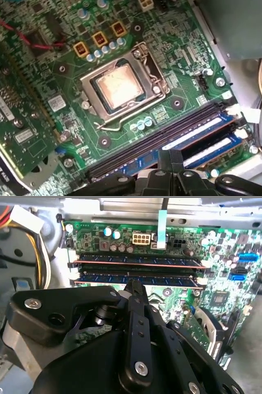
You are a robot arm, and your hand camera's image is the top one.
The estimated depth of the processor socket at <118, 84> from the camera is 202 mm.
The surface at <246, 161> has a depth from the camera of 216 mm.
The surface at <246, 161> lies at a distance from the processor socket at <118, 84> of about 144 mm.
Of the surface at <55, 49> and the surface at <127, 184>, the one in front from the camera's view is the surface at <127, 184>.
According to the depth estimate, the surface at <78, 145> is 216 mm from the camera.
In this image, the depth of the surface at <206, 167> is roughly 207 mm.
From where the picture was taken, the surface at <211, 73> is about 190 mm away.
